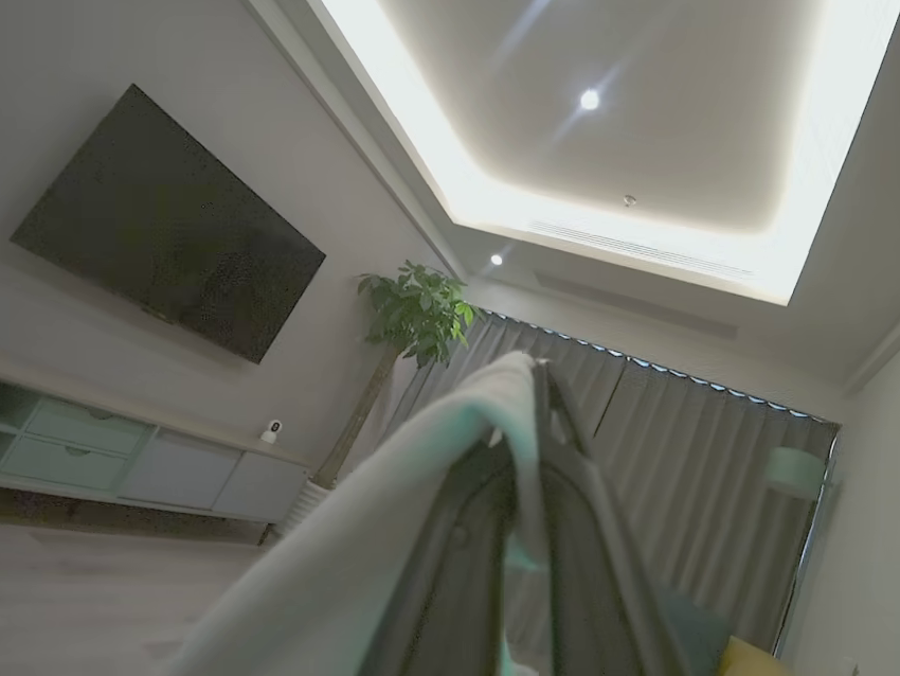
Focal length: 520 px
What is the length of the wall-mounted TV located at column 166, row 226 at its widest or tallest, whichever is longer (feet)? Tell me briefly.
close to 3.9 feet
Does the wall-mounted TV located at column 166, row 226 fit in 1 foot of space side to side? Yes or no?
No
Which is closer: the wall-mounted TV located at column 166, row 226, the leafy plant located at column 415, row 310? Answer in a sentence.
The wall-mounted TV is closer to the camera.
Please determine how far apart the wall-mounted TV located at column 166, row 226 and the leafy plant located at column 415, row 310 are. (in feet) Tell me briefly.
5.0 feet
